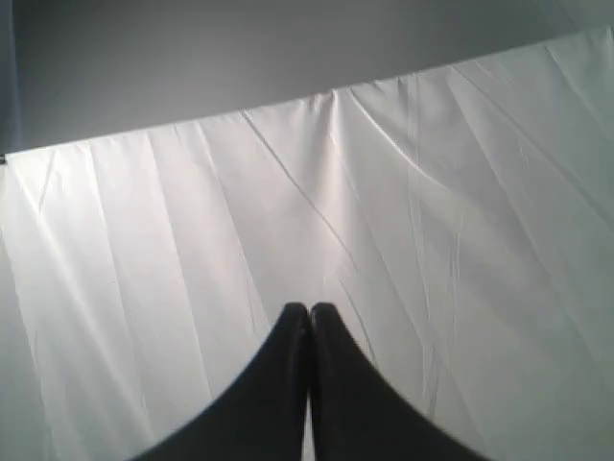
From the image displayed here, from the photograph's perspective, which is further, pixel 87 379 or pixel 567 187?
pixel 87 379

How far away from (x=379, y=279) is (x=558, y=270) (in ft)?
0.752

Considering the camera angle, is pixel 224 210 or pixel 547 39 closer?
pixel 224 210

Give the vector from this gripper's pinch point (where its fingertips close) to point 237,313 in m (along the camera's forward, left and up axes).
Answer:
(0.510, 0.092, -0.107)

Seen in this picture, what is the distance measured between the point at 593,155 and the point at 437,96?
0.707 ft

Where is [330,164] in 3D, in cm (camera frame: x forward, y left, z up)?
(64.0, -3.4, 6.0)

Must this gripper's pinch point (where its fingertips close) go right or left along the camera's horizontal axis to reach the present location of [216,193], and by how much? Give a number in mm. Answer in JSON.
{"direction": "left", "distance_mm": 125}

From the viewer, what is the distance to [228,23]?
0.834 metres

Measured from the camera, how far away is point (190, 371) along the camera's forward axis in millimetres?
640

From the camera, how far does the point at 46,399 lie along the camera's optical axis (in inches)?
27.28

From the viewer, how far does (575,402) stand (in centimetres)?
58.9

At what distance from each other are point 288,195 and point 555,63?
0.403 meters

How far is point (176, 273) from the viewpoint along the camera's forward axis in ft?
2.169

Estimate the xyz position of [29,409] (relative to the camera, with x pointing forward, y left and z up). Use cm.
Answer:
(69.2, 40.1, -29.1)

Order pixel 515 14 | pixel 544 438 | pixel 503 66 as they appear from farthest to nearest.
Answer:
pixel 515 14, pixel 503 66, pixel 544 438

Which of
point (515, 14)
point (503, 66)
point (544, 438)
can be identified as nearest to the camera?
point (544, 438)

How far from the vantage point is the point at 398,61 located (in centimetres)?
75.6

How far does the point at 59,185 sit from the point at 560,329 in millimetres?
722

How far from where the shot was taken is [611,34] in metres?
0.629

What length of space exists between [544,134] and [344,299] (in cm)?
34.6

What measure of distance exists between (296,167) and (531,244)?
32.5cm

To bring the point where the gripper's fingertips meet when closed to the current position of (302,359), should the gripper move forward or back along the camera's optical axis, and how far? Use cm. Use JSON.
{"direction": "back", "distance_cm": 2.7}

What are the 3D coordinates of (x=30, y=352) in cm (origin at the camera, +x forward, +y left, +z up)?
(69.9, 40.3, -21.1)

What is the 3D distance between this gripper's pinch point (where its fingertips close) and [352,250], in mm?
507

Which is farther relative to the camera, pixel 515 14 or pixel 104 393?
pixel 515 14

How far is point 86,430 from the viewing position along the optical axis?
0.684 metres

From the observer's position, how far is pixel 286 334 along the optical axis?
9.7 centimetres
